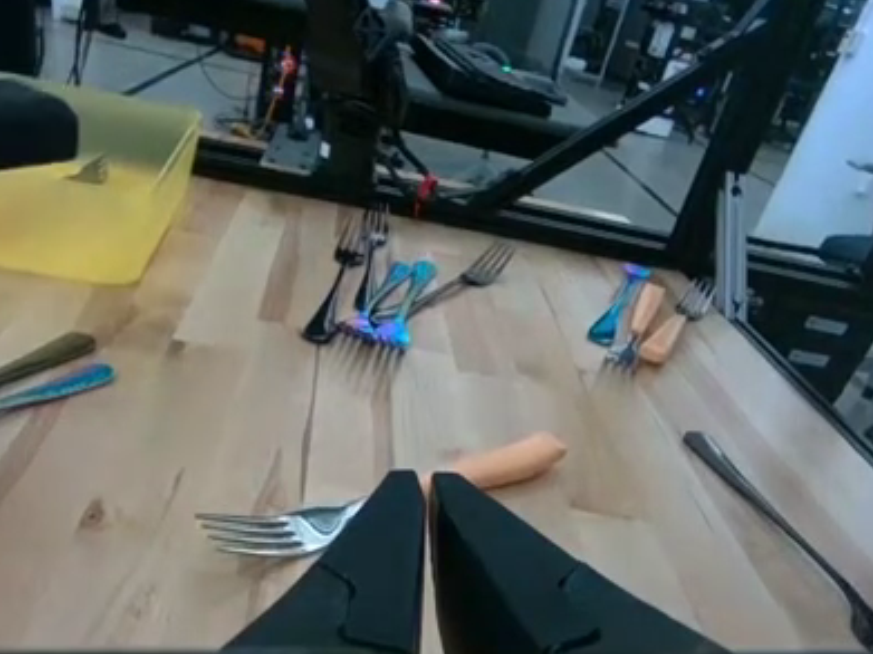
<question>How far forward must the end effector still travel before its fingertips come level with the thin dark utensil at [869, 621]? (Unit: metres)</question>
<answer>~0.177 m</answer>
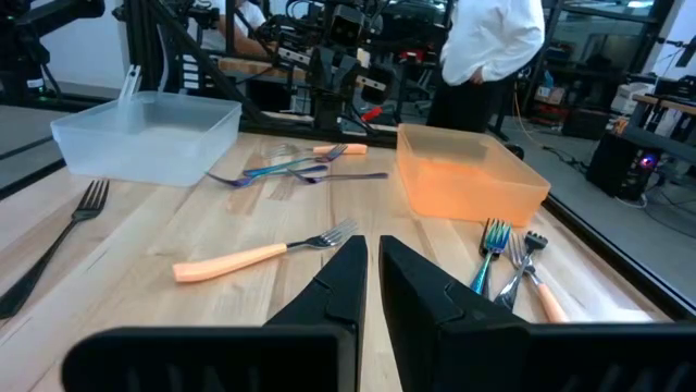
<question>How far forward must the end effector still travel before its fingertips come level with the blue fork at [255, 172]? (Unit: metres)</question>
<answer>~0.368 m</answer>
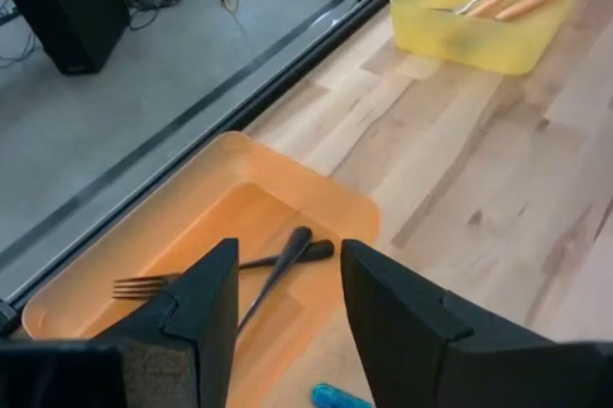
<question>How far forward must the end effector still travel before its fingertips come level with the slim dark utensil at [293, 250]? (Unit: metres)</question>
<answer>~0.246 m</answer>
